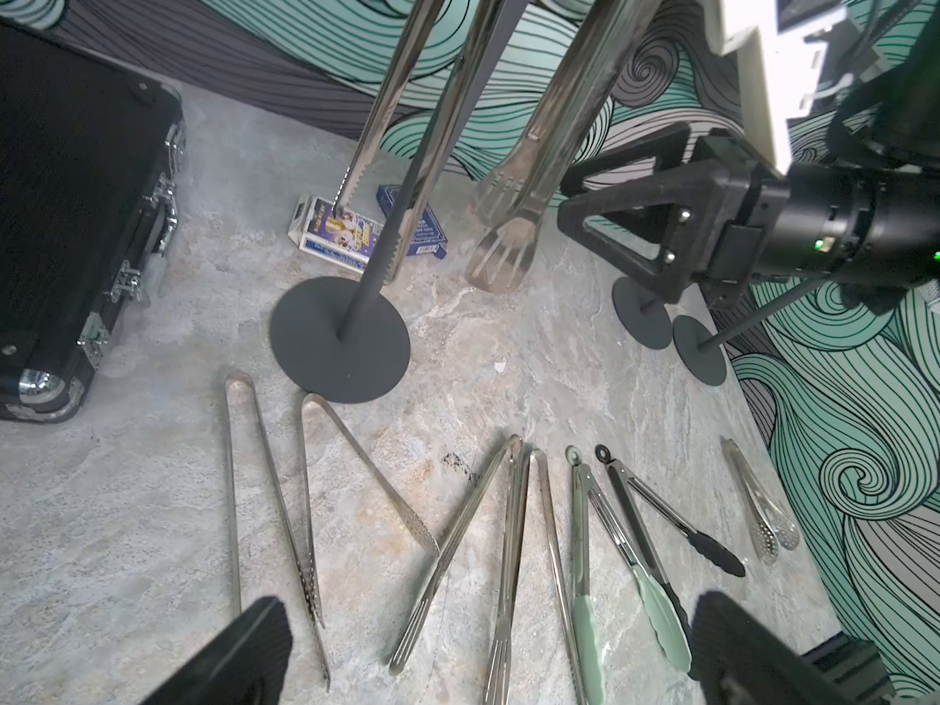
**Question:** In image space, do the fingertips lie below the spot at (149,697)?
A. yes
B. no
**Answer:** B

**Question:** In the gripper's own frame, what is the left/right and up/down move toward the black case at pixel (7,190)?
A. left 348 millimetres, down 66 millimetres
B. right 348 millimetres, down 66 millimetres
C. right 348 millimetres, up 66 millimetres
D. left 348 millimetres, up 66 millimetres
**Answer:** D

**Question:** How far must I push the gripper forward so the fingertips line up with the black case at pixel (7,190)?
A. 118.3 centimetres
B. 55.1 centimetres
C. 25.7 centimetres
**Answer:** C

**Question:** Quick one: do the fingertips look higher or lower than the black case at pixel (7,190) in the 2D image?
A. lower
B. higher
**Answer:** A

